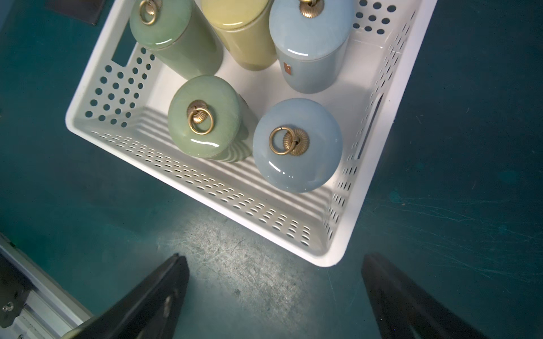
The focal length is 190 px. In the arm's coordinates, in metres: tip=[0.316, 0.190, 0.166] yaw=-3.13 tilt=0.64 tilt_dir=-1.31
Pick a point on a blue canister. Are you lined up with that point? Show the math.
Blue canister: pixel (297, 145)
Spot straight below the gripper: (288, 234)
Offset right in the picture ≈ 0.010 m
Offset up in the picture ≈ 0.074 m
Picture right, in the arm's axes = (cos(yaw), sin(yaw)) = (cos(-3.13), sin(-3.13)) = (-1.000, -0.012)
Picture up, in the arm's axes = (-sin(yaw), cos(yaw)) = (0.012, -1.000)
Move = offset right × picture right + offset up × picture up = 0.010 × (-1.000, -0.012) + 0.074 × (0.012, -1.000) = (-0.009, -0.074) m
New position = tip + move = (0.316, 0.190) + (-0.009, -0.074) = (0.307, 0.116) m
Length of the move = √((-0.009)² + (-0.074)²) = 0.075 m
Lined up (within 0.02 m)? 0.075 ≥ 0.02, so no
